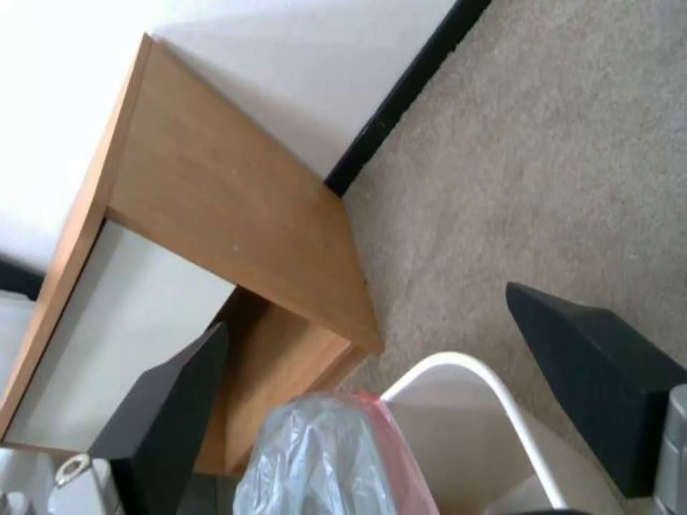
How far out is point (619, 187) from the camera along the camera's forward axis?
1.348ft

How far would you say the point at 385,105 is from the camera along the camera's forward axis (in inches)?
27.31

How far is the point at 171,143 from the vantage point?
17.31 inches

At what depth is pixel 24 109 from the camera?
553 millimetres

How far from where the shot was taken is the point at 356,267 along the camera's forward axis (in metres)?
0.666

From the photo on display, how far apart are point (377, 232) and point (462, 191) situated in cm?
17.5

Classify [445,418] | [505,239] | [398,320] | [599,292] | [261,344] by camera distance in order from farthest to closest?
[261,344]
[398,320]
[505,239]
[599,292]
[445,418]

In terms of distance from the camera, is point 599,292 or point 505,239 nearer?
point 599,292

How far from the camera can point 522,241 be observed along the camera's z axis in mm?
475

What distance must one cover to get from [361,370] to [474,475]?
0.920ft

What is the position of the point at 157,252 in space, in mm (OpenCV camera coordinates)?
(-197, -4, 364)

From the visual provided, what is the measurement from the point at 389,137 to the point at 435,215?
0.200 metres

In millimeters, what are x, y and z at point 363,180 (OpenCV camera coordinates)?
(41, -124, 747)

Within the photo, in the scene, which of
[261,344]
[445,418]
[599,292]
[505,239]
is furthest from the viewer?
[261,344]

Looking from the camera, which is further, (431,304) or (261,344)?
(261,344)

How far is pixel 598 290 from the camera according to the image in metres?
0.398

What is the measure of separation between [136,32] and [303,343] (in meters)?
0.460

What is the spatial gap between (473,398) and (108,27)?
24.45 inches

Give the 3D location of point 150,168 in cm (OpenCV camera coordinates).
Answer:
(-21.9, -7.6, 39.1)

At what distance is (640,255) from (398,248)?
0.336 metres

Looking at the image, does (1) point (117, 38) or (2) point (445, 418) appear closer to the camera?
(2) point (445, 418)

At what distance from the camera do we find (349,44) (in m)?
0.616

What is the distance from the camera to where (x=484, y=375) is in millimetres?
187
